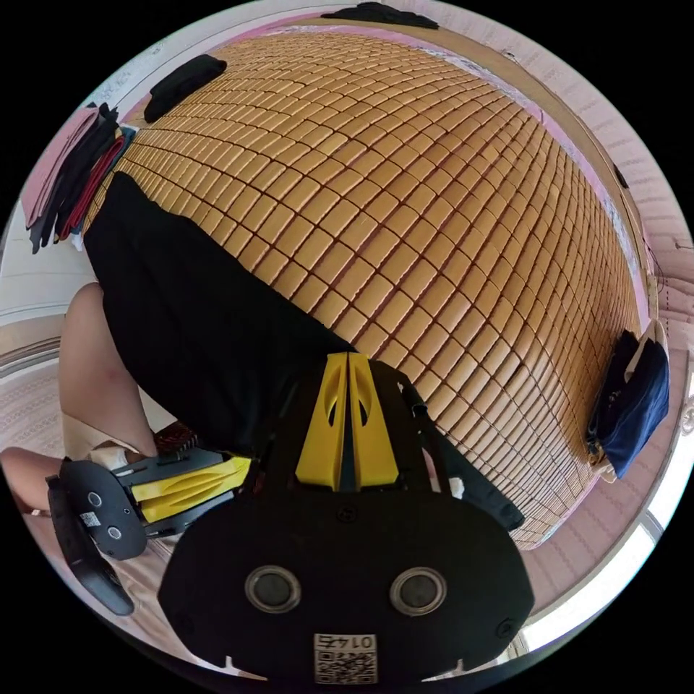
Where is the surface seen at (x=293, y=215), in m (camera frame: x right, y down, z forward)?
(-0.048, -0.117, 0.146)

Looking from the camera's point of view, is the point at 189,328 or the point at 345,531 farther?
the point at 189,328

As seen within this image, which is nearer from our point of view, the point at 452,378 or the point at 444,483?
the point at 444,483

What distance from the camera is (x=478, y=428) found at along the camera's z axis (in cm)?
17.8

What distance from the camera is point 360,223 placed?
149mm

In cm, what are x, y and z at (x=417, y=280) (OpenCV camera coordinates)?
(5.7, -6.1, 15.8)

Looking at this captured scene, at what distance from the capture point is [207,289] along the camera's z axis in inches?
5.87

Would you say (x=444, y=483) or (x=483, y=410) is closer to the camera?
(x=444, y=483)

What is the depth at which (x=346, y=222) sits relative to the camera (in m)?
0.149

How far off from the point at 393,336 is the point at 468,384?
87 millimetres

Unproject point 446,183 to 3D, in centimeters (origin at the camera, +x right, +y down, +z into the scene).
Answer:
(9.6, -16.8, 14.5)

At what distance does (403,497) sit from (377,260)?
158 millimetres

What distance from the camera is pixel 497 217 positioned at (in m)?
0.150

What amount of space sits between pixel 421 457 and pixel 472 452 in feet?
0.592

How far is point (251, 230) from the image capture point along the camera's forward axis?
147 mm

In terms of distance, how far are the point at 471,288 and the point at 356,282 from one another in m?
0.105

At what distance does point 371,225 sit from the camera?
150mm

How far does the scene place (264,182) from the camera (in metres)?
0.137

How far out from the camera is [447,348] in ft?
0.546

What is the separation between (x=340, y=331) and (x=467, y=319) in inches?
4.46

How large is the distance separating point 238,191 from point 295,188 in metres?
0.057
